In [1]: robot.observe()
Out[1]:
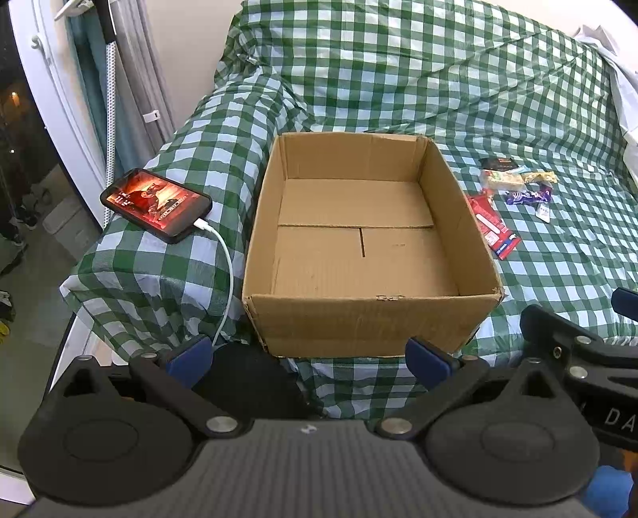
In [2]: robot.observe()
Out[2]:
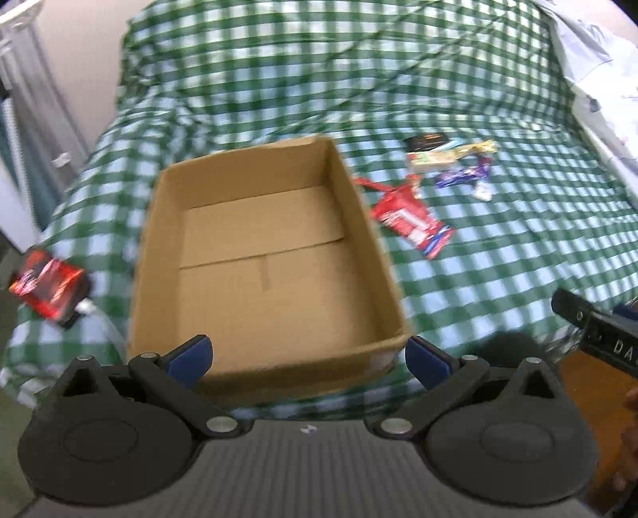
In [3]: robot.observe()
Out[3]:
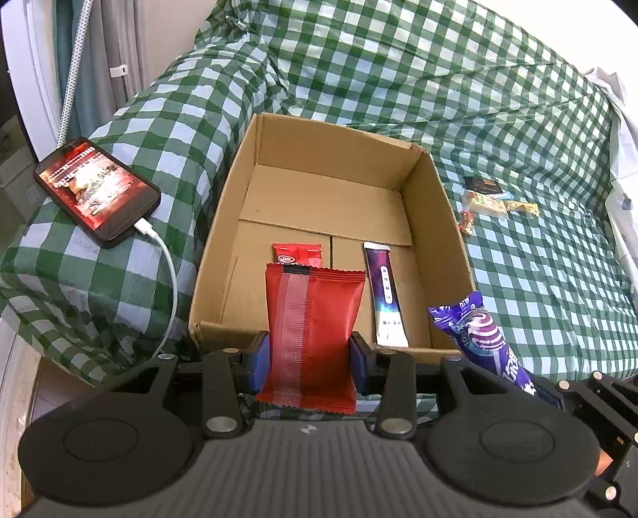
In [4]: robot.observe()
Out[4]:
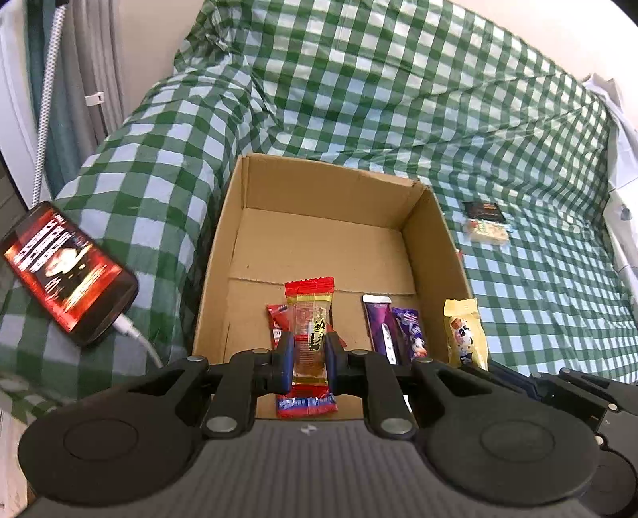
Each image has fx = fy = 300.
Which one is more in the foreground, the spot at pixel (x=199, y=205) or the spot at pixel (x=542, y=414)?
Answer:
The spot at pixel (x=542, y=414).
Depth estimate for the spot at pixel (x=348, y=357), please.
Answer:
10.3 centimetres.
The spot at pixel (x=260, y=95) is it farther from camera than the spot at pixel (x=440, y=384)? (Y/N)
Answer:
Y.
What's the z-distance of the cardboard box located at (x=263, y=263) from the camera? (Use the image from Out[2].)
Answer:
42.8 centimetres.
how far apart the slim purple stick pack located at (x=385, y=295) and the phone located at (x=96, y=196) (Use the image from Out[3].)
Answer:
34.0 centimetres.
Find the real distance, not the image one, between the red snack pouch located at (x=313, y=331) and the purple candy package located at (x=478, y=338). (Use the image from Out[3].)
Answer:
8.6 centimetres.
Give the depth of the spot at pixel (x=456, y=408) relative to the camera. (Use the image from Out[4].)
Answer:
6.0 centimetres.
